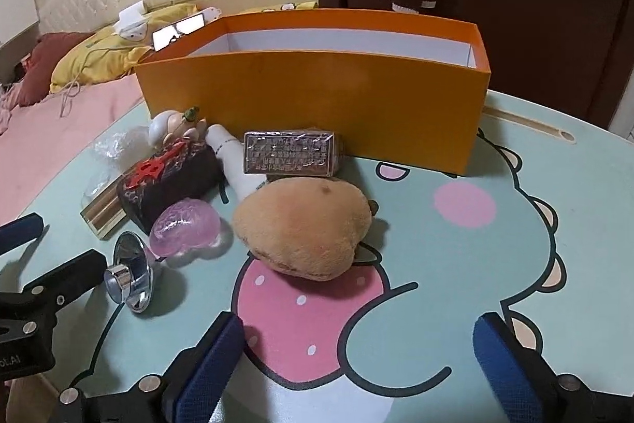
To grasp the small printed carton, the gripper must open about 0.02m.
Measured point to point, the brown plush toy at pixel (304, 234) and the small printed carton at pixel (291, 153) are 0.04m apart.
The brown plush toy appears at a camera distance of 0.11m.
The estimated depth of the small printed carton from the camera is 0.13m.
